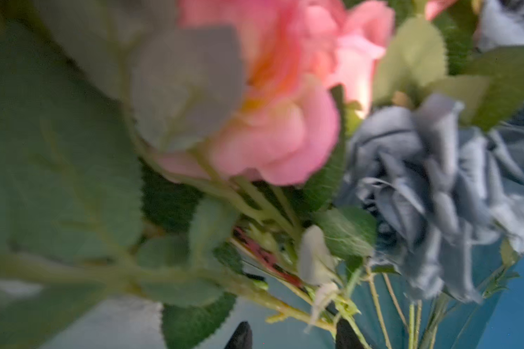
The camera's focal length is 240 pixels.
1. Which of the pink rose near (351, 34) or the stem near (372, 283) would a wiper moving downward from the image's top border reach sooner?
the pink rose
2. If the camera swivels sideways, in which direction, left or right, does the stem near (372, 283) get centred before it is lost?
right
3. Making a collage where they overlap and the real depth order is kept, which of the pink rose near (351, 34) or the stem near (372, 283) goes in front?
the pink rose
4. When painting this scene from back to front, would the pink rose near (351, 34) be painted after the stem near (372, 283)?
yes
